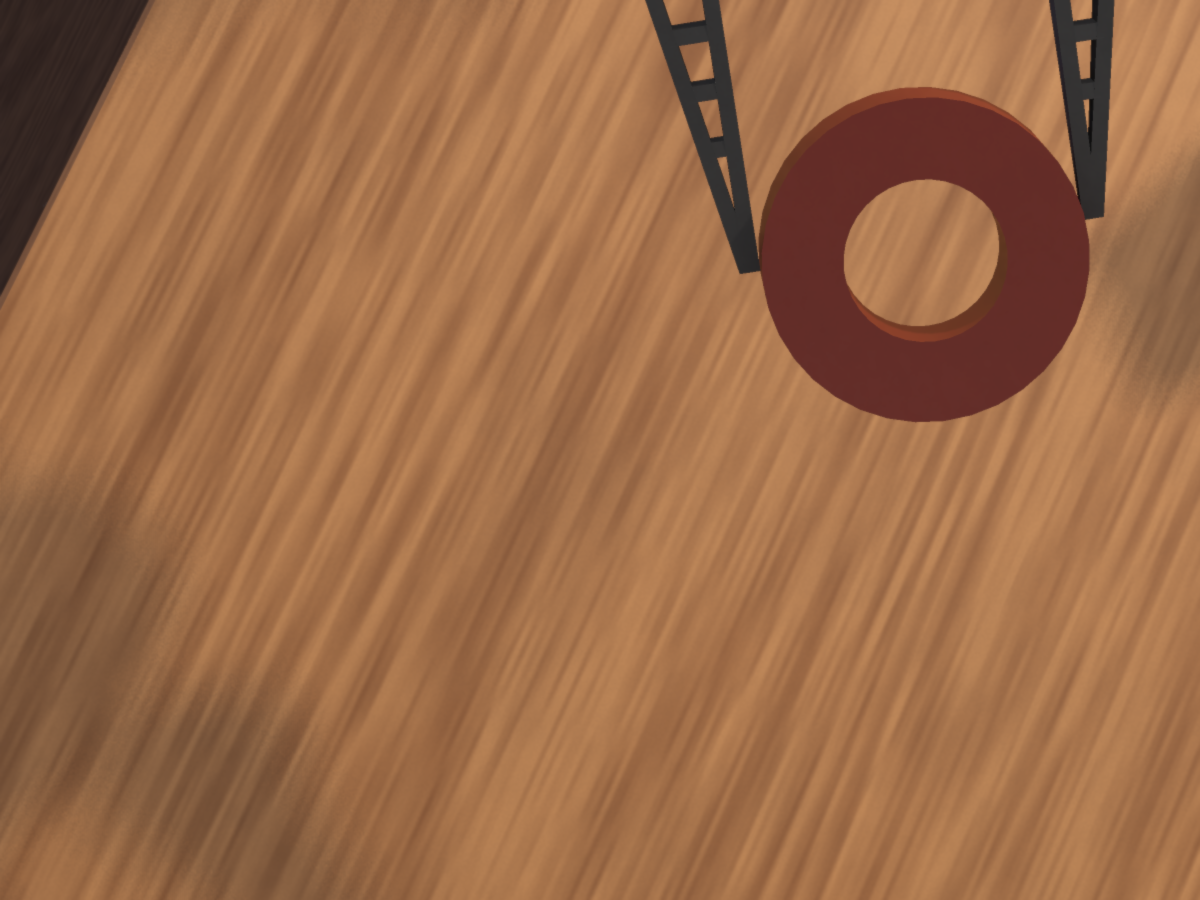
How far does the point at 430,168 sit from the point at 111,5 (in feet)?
3.03

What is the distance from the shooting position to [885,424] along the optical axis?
1.02 meters

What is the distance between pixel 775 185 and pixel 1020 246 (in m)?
0.05

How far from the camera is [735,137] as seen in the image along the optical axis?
83.8cm

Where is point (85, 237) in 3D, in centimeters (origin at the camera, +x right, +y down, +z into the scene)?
(-12.4, -5.1, 103.2)

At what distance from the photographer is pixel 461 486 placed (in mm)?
1017

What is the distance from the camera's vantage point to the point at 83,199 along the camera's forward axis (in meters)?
1.03

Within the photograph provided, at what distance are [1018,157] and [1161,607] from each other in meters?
0.21

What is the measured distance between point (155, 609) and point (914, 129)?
0.26 meters

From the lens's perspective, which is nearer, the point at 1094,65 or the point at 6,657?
the point at 1094,65

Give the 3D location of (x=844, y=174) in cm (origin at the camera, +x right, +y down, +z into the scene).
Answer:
(4.7, -5.3, 83.5)

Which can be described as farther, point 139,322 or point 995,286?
point 139,322

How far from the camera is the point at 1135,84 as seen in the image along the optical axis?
1044 mm

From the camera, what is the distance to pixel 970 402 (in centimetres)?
84.3

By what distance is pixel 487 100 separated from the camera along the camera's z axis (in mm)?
1042

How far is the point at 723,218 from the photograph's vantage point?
0.84 meters

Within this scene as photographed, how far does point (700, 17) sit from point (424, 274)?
0.09m

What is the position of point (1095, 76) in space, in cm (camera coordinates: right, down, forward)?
(9.6, -7.3, 83.6)

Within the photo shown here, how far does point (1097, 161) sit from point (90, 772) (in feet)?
0.98

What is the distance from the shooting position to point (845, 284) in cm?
83.9
